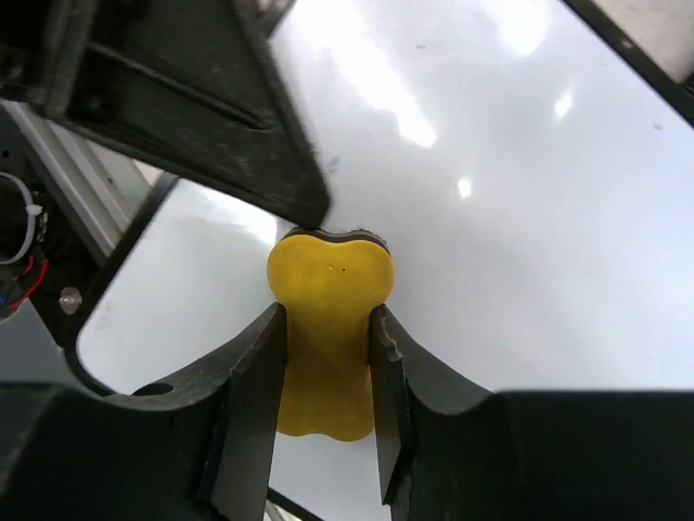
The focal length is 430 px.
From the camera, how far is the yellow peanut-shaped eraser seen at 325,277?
0.132 m
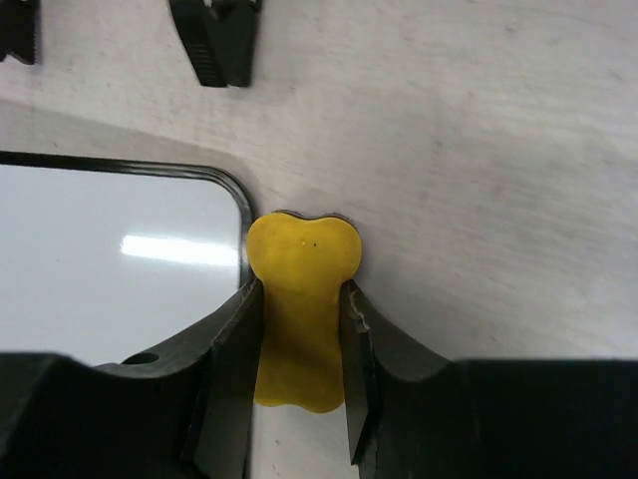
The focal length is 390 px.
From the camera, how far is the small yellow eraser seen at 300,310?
0.136 m
